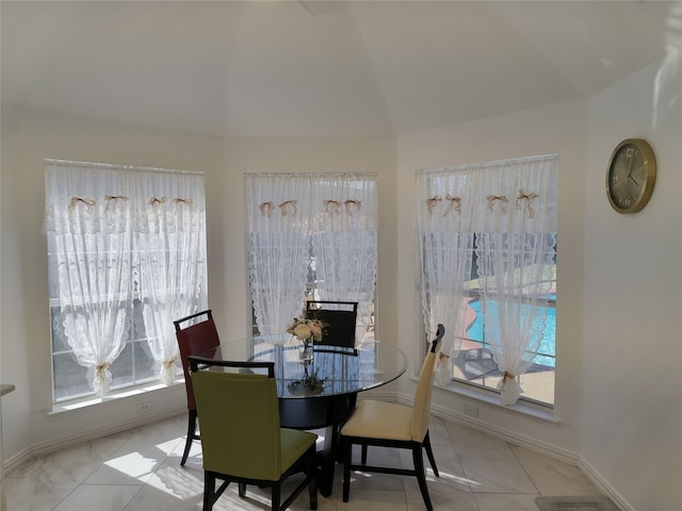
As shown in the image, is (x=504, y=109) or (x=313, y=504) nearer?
(x=313, y=504)

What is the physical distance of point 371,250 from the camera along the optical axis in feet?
12.8

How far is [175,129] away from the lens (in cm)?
367

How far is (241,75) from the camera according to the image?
10.8ft

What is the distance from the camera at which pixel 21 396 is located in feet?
9.78

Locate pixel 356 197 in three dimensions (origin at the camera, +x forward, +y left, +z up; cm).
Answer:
(387, -14, 53)

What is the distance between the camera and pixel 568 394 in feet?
9.70

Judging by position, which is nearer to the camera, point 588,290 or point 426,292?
point 588,290

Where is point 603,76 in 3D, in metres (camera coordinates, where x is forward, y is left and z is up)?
(2.53, -1.57, 1.07)

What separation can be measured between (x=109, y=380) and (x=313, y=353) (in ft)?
5.70

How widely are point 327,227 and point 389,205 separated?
602 millimetres

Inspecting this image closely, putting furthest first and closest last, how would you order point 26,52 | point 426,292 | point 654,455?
1. point 426,292
2. point 26,52
3. point 654,455

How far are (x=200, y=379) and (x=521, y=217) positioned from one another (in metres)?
2.44

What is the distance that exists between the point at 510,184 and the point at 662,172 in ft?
3.58

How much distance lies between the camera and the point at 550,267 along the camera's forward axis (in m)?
3.05

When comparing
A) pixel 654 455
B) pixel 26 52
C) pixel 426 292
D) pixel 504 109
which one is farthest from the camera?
pixel 426 292

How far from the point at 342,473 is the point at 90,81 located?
325 centimetres

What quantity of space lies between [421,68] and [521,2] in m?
0.85

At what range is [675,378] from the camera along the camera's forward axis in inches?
82.5

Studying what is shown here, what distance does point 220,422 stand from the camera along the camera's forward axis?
83.3 inches

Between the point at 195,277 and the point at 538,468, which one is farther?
the point at 195,277

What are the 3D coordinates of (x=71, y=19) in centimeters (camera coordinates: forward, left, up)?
(251, 159, 140)

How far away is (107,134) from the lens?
335 centimetres
